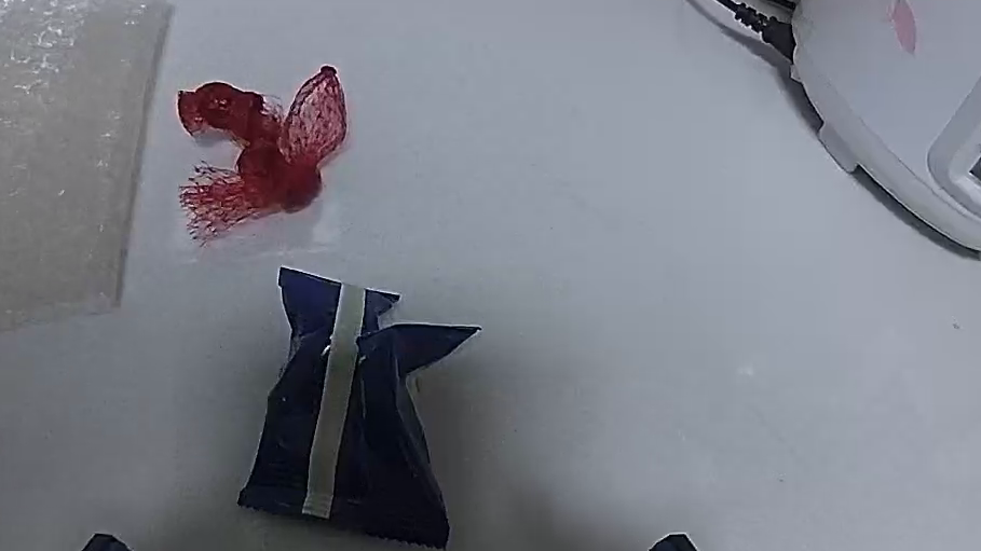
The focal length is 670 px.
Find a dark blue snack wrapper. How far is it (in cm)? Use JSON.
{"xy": [349, 418], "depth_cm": 20.9}
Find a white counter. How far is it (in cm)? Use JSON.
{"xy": [597, 332], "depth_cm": 25.3}
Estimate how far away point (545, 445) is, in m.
0.230
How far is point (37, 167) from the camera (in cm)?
28.2
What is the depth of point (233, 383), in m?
0.235
